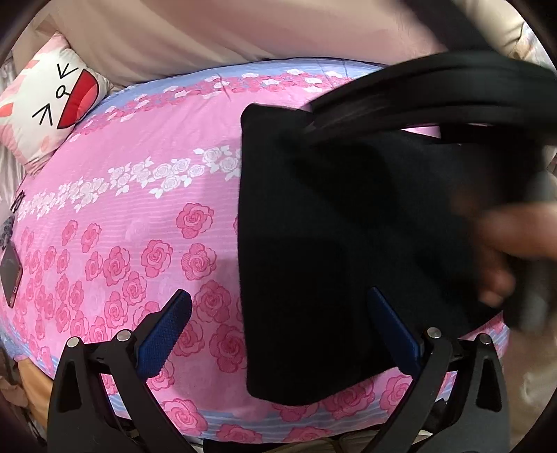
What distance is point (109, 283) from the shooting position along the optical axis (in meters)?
0.15

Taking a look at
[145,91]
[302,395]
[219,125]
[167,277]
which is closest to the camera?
[302,395]

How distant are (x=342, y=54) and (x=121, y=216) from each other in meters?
0.58

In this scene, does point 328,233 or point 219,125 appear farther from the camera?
point 219,125

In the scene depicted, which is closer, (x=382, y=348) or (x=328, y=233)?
(x=382, y=348)

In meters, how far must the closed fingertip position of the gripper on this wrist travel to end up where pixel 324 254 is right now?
0.04

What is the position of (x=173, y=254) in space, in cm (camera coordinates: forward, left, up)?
(16.8, 8.9, -2.4)

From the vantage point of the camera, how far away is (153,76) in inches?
16.42

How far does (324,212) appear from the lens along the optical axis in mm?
151

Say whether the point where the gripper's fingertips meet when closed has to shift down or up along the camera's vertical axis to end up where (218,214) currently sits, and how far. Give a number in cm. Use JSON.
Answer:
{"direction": "up", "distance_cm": 4.6}

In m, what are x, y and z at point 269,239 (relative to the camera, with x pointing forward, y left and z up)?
(0.141, 0.005, -0.009)

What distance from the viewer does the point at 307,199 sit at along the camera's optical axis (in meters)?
0.15

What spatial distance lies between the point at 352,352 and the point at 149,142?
34.4cm

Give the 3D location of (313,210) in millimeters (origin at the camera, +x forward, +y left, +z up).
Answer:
(151, -25, 12)

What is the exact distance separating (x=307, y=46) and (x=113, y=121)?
18.89 inches

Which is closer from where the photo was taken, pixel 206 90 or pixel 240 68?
pixel 206 90

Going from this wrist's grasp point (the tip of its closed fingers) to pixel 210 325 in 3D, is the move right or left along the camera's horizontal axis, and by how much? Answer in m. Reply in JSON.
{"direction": "left", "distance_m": 0.048}

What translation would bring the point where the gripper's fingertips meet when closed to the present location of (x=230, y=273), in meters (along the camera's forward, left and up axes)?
(0.029, 0.036, -0.001)

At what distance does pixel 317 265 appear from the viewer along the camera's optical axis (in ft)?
0.44

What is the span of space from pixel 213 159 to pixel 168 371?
0.22 m

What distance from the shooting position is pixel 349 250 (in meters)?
0.14

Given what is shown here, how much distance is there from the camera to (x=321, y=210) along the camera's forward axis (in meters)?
0.15

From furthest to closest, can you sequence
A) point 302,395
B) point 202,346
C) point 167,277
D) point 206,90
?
point 206,90 → point 167,277 → point 202,346 → point 302,395

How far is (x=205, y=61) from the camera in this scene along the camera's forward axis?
405mm

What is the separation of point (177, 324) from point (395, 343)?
106mm

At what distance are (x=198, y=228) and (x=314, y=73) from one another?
1.446ft

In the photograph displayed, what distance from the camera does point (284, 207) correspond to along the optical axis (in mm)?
152
